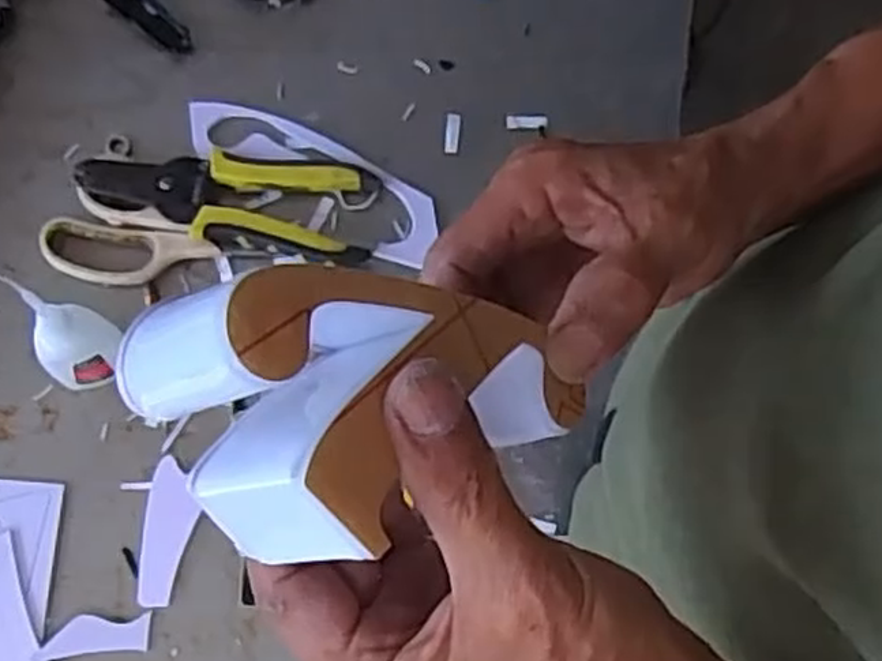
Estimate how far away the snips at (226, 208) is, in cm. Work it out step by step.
Endpoints: (85, 158), (359, 191)
True span ≈ 16.4 cm
Span in pixels = √((359 - 85)² + (191 - 158)²) = 276 px
Focal length ≈ 950 px
Depth = focal length × true span / span in pixels = 950 × 16.4 / 276 = 56.4 cm
